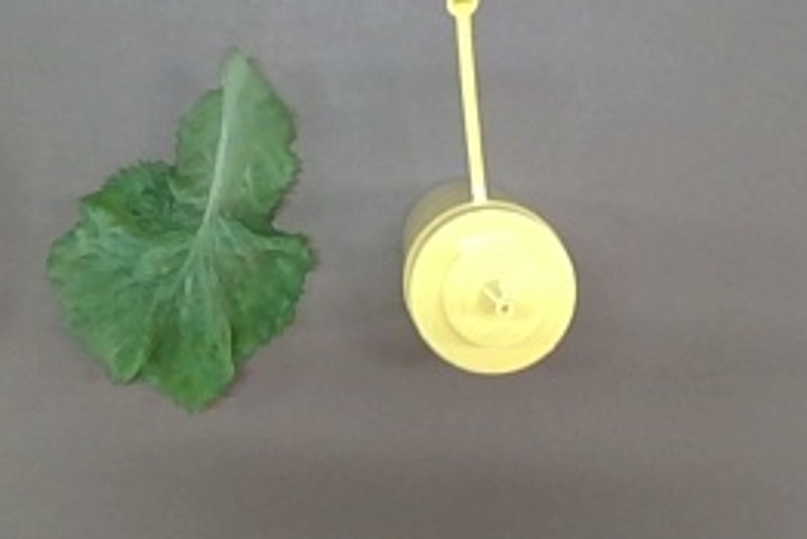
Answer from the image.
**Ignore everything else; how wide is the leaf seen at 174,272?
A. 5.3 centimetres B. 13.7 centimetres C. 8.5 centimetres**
B

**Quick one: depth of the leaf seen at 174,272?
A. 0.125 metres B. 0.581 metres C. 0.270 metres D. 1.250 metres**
B

